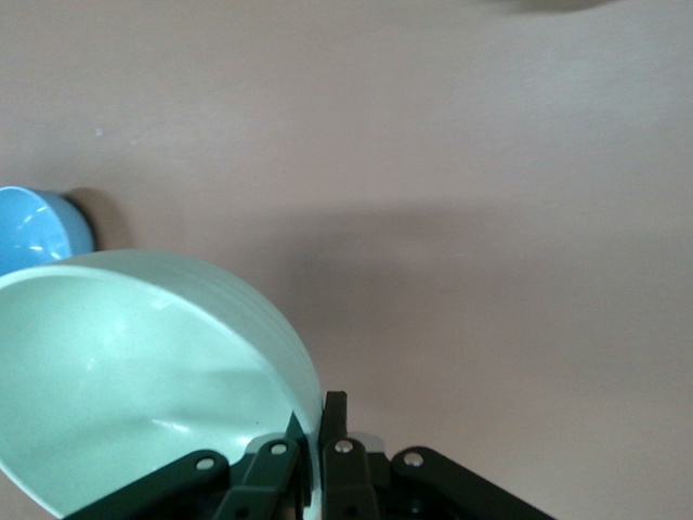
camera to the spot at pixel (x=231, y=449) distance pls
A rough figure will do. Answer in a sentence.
Seen from the camera, the spot at pixel (x=231, y=449) lies at a depth of 18 centimeters.

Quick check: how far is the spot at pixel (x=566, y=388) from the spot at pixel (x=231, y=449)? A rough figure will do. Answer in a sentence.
The real-world distance between the spot at pixel (x=566, y=388) and the spot at pixel (x=231, y=449) is approximately 30 centimeters.

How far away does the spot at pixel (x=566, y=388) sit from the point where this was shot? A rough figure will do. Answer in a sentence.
The spot at pixel (x=566, y=388) has a depth from the camera of 36 centimeters.

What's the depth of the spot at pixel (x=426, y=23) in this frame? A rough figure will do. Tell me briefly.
The depth of the spot at pixel (x=426, y=23) is 33 centimeters.

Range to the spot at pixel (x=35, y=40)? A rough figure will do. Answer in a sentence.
Seen from the camera, the spot at pixel (x=35, y=40) lies at a depth of 46 centimeters.

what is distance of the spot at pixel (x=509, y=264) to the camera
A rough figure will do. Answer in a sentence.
The z-distance from the camera to the spot at pixel (x=509, y=264) is 35 centimeters.

